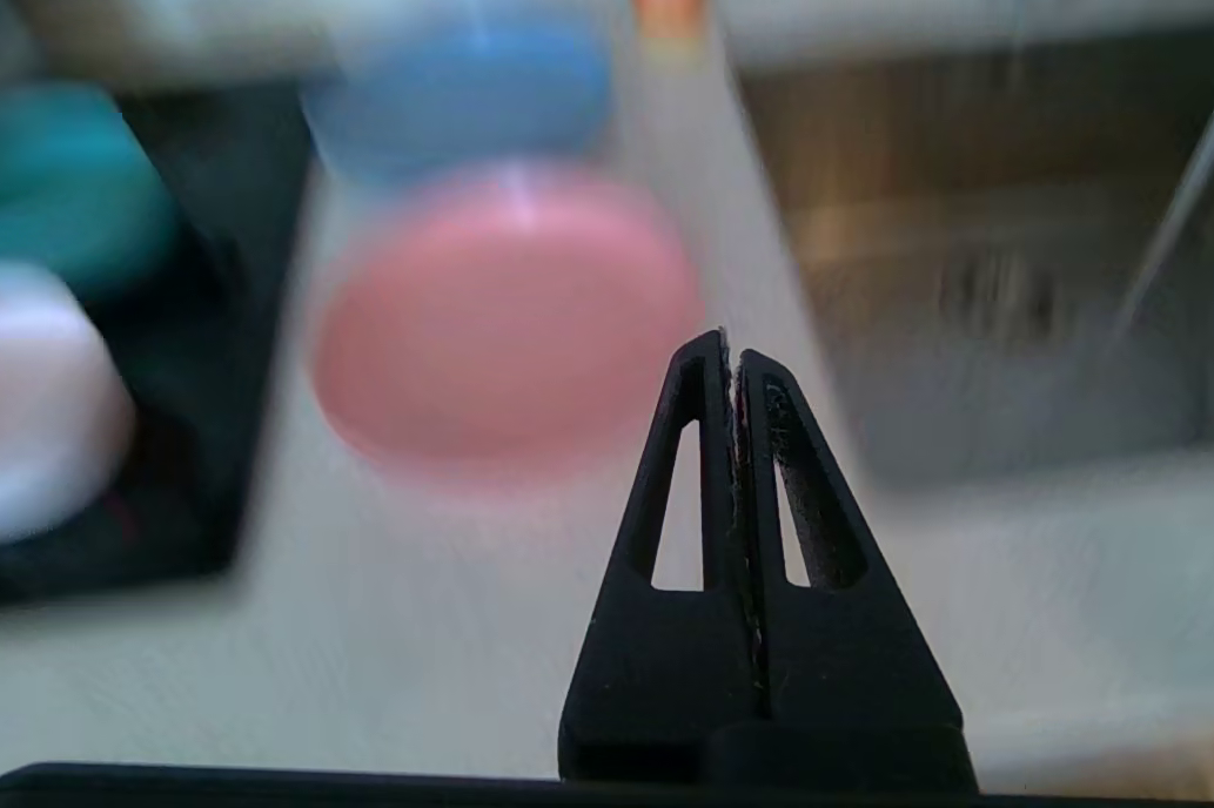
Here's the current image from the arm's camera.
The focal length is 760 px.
Is the breadth of the pink plate smaller than 33 cm? -> Yes.
depth from camera for the dark stovetop
Reply in plain English. -> Estimated at 44 cm.
